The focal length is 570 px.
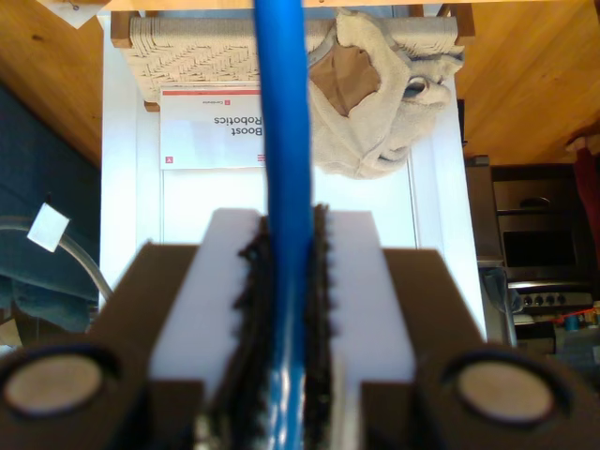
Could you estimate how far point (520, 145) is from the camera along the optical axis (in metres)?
3.440

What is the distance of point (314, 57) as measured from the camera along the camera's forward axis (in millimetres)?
1461

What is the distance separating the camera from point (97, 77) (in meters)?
2.341

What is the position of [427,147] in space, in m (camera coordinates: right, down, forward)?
(0.388, -0.241, 1.830)

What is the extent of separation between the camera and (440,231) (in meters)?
1.784

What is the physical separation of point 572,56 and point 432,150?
1.079 m

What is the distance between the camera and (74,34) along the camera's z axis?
2049 millimetres

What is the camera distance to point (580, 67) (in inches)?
100.50

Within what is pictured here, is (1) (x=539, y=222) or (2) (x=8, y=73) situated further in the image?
(1) (x=539, y=222)

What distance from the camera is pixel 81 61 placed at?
2225mm

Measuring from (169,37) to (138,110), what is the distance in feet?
1.437

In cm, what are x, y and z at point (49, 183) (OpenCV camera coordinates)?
(-118.4, -18.2, 264.5)

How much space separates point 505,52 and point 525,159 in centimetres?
143.4

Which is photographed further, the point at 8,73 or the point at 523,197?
the point at 523,197

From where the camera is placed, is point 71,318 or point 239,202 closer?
point 239,202

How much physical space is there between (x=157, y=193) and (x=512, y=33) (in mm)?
1535

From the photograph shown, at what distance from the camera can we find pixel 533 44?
235.4 centimetres

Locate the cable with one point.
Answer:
(283, 141)
